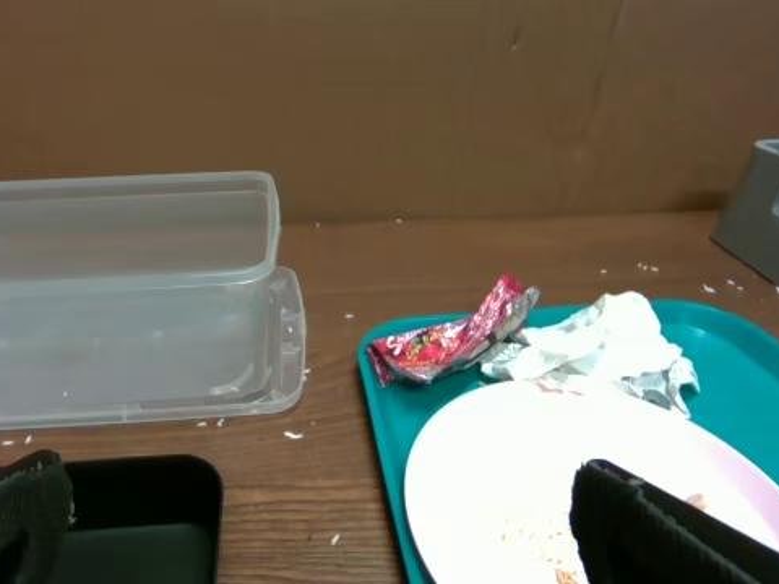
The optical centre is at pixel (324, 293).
Using camera axes x right, y up, z backward, what displacement in millimeters would take the gripper's fingertips to the red snack wrapper?
(66, -9, -270)
